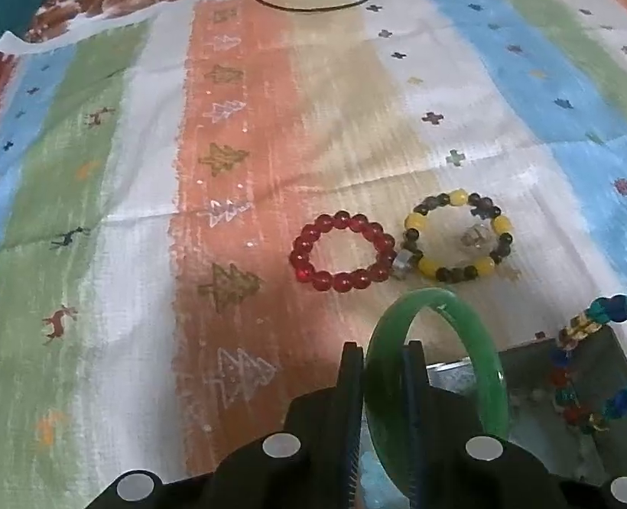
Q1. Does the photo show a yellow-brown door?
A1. no

Q2. How far off is the striped cloth at pixel <297, 107> from whoever took this picture? Tell me briefly.
A2. It's 42.7 cm away.

Q3. Report the depth value at the point at <469, 258>. Tell me briefly.
A3. Depth: 31.3 cm.

